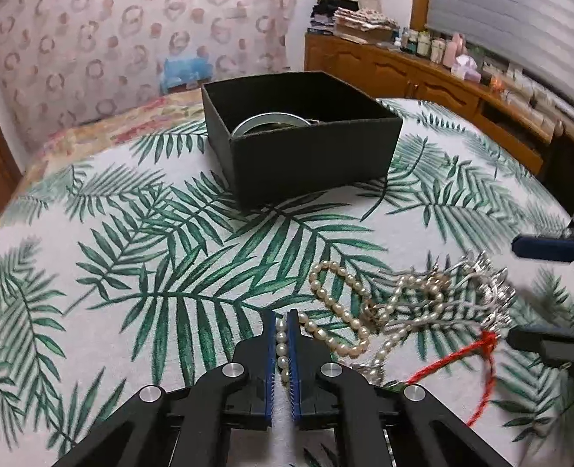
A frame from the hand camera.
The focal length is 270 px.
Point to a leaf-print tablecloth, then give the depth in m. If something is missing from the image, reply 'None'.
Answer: <152, 268>, 0.15 m
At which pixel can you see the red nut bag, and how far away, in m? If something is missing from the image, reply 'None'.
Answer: None
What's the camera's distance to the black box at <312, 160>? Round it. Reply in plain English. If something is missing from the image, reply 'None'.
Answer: The black box at <312, 160> appears at a camera distance of 0.17 m.
